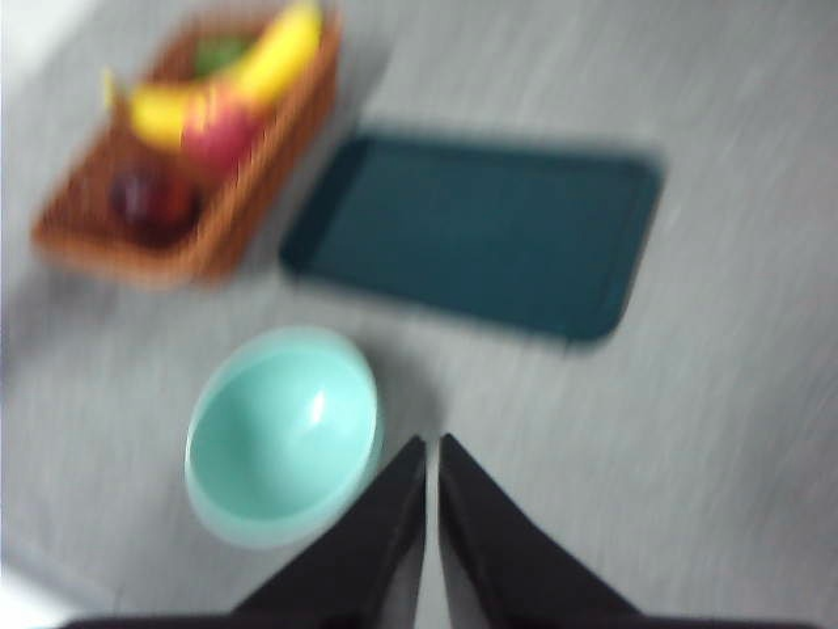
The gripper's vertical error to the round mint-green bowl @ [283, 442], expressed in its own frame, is 15 cm down.
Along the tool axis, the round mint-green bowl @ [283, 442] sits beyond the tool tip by 23 cm.
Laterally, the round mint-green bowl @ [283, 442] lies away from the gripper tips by 10 cm left.
